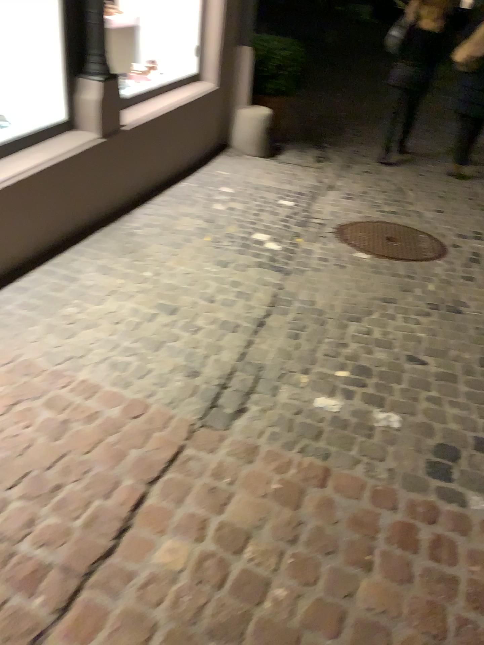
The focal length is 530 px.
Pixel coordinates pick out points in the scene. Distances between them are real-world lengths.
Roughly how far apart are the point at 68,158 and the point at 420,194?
3.20 metres

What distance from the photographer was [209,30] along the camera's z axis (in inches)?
180

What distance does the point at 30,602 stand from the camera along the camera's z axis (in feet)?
4.02

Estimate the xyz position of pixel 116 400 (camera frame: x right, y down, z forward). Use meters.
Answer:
(-0.44, 0.30, 1.86)

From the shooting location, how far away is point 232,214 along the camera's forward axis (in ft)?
12.1

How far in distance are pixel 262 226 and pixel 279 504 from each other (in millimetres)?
2319

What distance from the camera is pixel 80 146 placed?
2854mm

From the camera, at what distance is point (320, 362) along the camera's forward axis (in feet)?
7.28

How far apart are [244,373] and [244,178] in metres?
2.74

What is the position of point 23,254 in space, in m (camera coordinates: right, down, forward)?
(-1.06, -0.30, 2.57)

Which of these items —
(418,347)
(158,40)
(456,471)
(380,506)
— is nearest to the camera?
(380,506)

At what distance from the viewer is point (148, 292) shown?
2.56 metres

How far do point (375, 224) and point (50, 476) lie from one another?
3002 millimetres

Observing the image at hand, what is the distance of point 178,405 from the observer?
189 cm

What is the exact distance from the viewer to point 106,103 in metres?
3.03

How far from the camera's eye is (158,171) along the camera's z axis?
3.92 meters

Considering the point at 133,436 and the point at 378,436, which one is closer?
the point at 133,436

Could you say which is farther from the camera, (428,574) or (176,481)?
(176,481)

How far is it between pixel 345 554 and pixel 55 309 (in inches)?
61.1

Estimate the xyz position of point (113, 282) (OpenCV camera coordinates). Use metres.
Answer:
(-0.62, -0.16, 2.60)

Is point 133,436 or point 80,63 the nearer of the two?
point 133,436

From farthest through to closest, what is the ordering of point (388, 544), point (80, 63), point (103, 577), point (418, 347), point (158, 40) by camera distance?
1. point (158, 40)
2. point (80, 63)
3. point (418, 347)
4. point (388, 544)
5. point (103, 577)

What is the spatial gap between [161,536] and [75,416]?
542 mm
